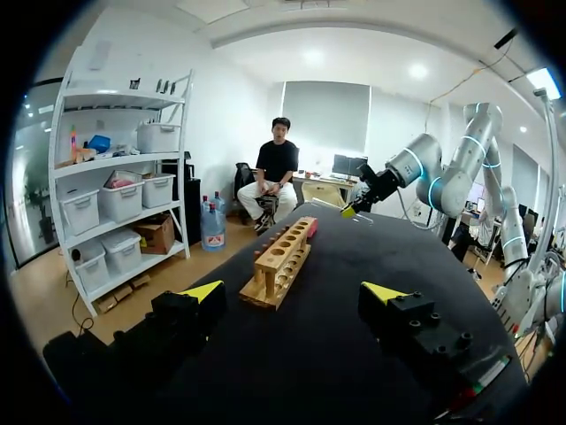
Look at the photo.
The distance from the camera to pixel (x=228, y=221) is 9 ft.
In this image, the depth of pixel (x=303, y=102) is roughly 9 ft.
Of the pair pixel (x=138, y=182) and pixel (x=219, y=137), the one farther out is pixel (x=219, y=137).
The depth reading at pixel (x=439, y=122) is 6 ft.
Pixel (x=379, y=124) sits 8 ft from the camera.
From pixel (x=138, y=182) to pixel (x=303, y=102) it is 9 ft.
